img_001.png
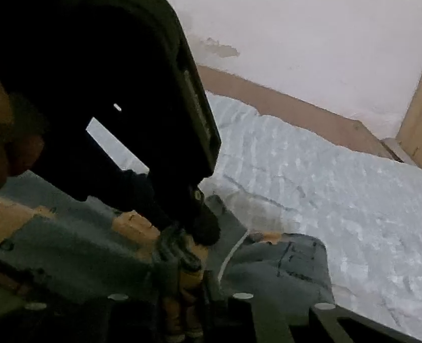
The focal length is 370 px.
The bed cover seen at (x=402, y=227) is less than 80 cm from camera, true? yep
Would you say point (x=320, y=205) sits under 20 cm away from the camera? nope
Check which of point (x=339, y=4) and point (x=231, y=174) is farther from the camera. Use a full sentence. As for point (x=339, y=4) and point (x=231, y=174), the farther away is point (x=339, y=4).
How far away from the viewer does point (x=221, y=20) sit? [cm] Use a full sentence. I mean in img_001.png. The z-distance from the camera to point (x=221, y=20) is 139.7 cm.
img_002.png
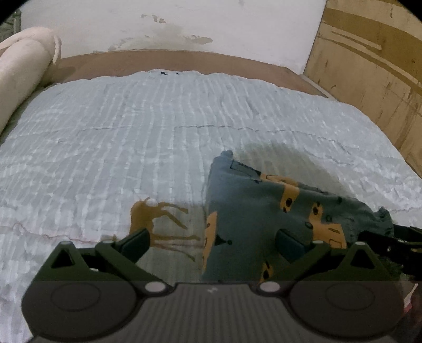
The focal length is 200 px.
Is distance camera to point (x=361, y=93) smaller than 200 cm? yep
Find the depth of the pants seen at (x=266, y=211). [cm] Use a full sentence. The estimated depth of the pants seen at (x=266, y=211) from the camera is 16.9 cm.
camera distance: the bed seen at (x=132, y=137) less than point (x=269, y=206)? nope
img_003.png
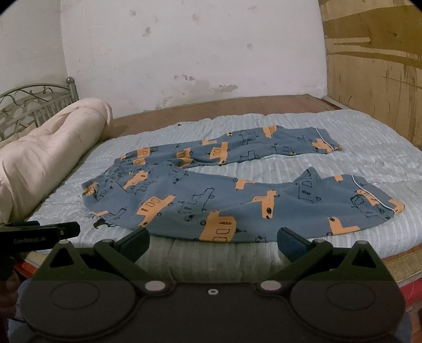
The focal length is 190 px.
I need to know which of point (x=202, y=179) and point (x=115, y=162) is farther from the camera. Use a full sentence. From the camera's viewpoint, the farther of point (x=202, y=179) and point (x=115, y=162) is point (x=115, y=162).
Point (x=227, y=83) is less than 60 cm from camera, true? nope
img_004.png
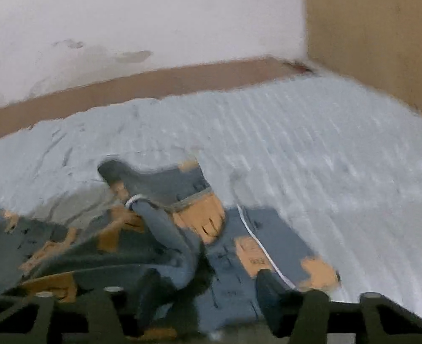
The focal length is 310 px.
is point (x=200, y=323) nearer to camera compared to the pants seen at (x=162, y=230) yep
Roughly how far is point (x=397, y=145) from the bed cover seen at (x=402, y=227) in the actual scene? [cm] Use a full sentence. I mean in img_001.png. The Euclidean distance from point (x=397, y=145) to the bed cover seen at (x=402, y=227) measures 101.9 cm.
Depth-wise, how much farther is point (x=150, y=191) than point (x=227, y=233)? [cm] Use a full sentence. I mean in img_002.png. The depth of point (x=150, y=191) exceeds that of point (x=227, y=233) by 5.8 cm.
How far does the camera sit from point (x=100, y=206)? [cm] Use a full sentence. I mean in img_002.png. Looking through the camera, point (x=100, y=206) is about 18.4 cm away.
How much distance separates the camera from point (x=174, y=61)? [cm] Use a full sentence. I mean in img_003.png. The depth of point (x=174, y=61) is 130.2 cm.
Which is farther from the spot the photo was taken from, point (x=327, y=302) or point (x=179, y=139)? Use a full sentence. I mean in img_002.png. Of point (x=327, y=302) and point (x=179, y=139), the one sitting further away is point (x=179, y=139).
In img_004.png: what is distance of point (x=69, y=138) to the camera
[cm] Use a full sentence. In camera coordinates, point (x=69, y=138) has a depth of 58.1 cm.
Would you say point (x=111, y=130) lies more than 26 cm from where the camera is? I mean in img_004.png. yep
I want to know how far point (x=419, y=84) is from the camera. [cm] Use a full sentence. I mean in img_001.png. From where the picture was taken, point (x=419, y=84) is about 134.2 cm away.
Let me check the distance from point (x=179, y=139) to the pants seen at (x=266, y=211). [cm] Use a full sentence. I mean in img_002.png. Going straight from point (x=179, y=139) to the pants seen at (x=266, y=211) covers 17.4 cm.
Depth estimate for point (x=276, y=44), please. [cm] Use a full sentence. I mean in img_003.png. Measured from the camera, point (x=276, y=44) is 113.8 cm away.
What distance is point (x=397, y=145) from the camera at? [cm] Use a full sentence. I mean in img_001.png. The z-distance from the camera to point (x=397, y=145) is 133.3 cm.
